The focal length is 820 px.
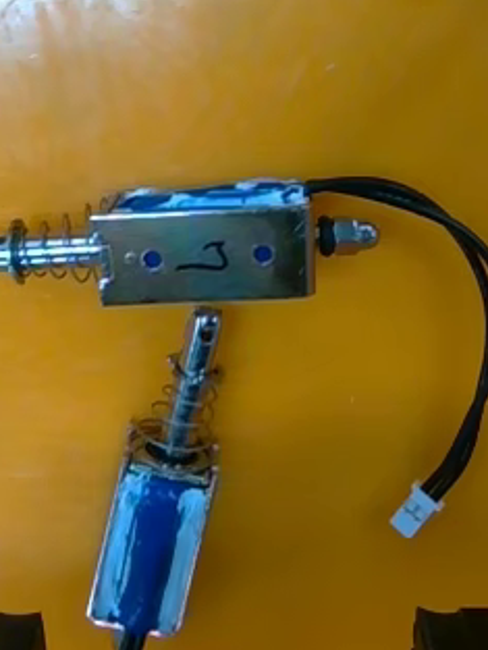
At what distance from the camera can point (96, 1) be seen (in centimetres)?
11.2

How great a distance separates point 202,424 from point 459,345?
43mm

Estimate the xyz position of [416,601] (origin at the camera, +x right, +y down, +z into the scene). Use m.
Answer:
(0.031, 0.049, 0.149)

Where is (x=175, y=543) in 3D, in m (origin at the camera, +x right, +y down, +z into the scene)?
(-0.011, 0.034, 0.130)

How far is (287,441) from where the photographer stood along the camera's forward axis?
13.8 cm

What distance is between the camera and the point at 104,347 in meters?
0.132

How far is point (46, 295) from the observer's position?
12.8 cm

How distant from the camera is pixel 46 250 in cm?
11.7

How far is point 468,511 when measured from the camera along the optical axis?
0.143m

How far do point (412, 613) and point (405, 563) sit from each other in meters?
0.010

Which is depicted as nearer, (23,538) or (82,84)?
(82,84)

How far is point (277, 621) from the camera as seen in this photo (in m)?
0.151

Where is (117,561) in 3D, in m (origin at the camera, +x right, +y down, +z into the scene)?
(-0.020, 0.037, 0.131)

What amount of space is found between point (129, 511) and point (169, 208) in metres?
0.048

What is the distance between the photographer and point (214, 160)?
121 millimetres

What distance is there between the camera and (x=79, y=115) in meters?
0.118

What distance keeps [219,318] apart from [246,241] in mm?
19

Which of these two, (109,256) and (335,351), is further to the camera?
(335,351)

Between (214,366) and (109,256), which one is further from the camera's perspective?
(214,366)

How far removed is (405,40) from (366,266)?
1.36 inches

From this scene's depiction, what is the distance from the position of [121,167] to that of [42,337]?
31 mm
